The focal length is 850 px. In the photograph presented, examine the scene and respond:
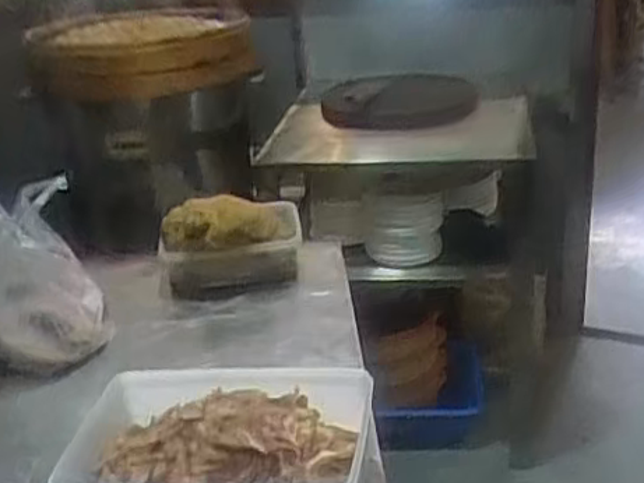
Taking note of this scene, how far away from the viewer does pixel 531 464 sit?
2.218m

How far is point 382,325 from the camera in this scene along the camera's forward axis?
7.360ft

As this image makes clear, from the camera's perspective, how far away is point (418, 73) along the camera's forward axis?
2455 millimetres

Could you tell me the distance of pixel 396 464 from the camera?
2165 mm

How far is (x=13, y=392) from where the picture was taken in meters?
1.161

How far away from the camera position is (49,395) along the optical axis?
1.180 metres

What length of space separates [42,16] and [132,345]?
1020 millimetres

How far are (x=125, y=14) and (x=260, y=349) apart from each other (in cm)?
82.9

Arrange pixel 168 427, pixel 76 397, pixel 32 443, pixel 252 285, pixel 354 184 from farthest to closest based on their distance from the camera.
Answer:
pixel 354 184 > pixel 252 285 > pixel 76 397 > pixel 32 443 > pixel 168 427

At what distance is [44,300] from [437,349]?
149.0 cm

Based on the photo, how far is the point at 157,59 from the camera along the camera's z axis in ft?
6.296

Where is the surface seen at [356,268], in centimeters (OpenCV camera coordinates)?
(8.3, 6.5, 202.8)

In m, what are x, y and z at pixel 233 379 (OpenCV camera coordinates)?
(-0.099, 0.155, 0.963)

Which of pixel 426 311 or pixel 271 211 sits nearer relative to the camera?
pixel 271 211

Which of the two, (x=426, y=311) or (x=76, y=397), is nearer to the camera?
(x=76, y=397)

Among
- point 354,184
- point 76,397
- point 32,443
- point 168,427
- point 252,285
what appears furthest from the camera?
point 354,184

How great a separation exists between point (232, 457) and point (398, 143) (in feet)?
4.863

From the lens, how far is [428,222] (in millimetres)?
2106

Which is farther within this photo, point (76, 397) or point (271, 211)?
point (271, 211)

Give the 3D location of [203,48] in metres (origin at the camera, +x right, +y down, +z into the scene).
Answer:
(-0.279, -0.455, 2.018)

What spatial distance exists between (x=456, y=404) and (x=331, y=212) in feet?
2.561

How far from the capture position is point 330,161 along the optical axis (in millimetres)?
2086

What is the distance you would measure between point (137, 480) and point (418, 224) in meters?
1.371
